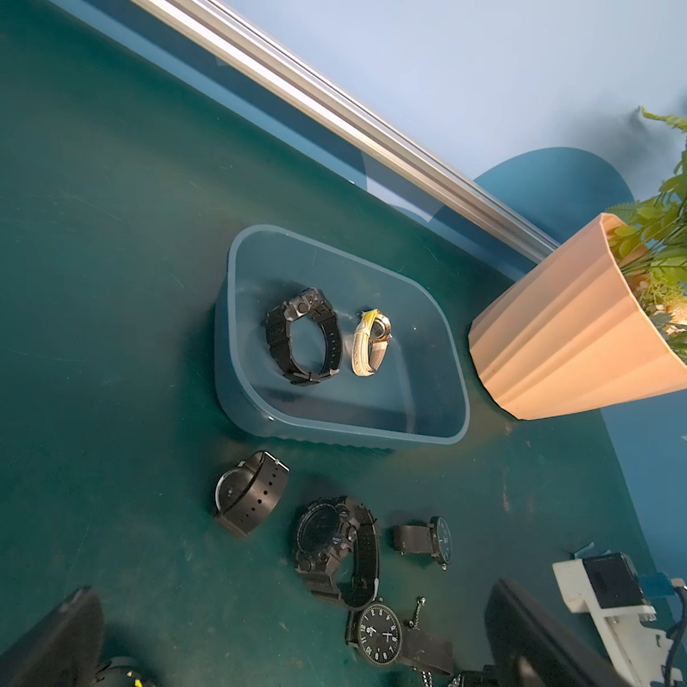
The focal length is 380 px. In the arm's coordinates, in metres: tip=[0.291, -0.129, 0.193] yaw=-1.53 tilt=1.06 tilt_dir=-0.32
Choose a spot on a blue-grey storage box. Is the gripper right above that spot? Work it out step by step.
Blue-grey storage box: pixel (406, 406)
Where the gripper would land: (140, 577)
Error right in the picture ≈ 0.235 m
Error up in the picture ≈ 0.144 m
Picture right, in the arm's axes = (cos(yaw), sin(yaw)) = (cos(-1.53), sin(-1.53)) = (0.041, -0.999)
Picture up, in the arm's axes = (-sin(yaw), cos(yaw)) = (0.999, 0.041)
Move = error right × picture right + error up × picture up = 0.235 × (0.041, -0.999) + 0.144 × (0.999, 0.041) = (0.153, -0.229) m
New position = tip + move = (0.291, -0.129) + (0.153, -0.229) = (0.444, -0.358) m
Length of the move = √(0.153² + (-0.229)²) = 0.275 m
Lined up (within 0.02 m)? 0.275 ≥ 0.02, so no
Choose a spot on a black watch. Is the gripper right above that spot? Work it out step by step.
Black watch: pixel (413, 537)
Where the gripper would land: (140, 577)
Error right in the picture ≈ 0.212 m
Error up in the picture ≈ 0.026 m
Picture right, in the arm's axes = (cos(yaw), sin(yaw)) = (cos(-1.53), sin(-1.53)) = (0.041, -0.999)
Picture up, in the arm's axes = (-sin(yaw), cos(yaw)) = (0.999, 0.041)
Move = error right × picture right + error up × picture up = 0.212 × (0.041, -0.999) + 0.026 × (0.999, 0.041) = (0.035, -0.211) m
New position = tip + move = (0.291, -0.129) + (0.035, -0.211) = (0.326, -0.340) m
Length of the move = √(0.035² + (-0.211)²) = 0.214 m
Lined up (within 0.02 m)? 0.214 ≥ 0.02, so no
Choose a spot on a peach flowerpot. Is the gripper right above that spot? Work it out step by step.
Peach flowerpot: pixel (570, 349)
Where the gripper would land: (140, 577)
Error right in the picture ≈ 0.375 m
Error up in the picture ≈ 0.195 m
Picture right, in the arm's axes = (cos(yaw), sin(yaw)) = (cos(-1.53), sin(-1.53)) = (0.041, -0.999)
Picture up, in the arm's axes = (-sin(yaw), cos(yaw)) = (0.999, 0.041)
Move = error right × picture right + error up × picture up = 0.375 × (0.041, -0.999) + 0.195 × (0.999, 0.041) = (0.210, -0.367) m
New position = tip + move = (0.291, -0.129) + (0.210, -0.367) = (0.501, -0.496) m
Length of the move = √(0.210² + (-0.367)²) = 0.423 m
Lined up (within 0.02 m)? 0.423 ≥ 0.02, so no
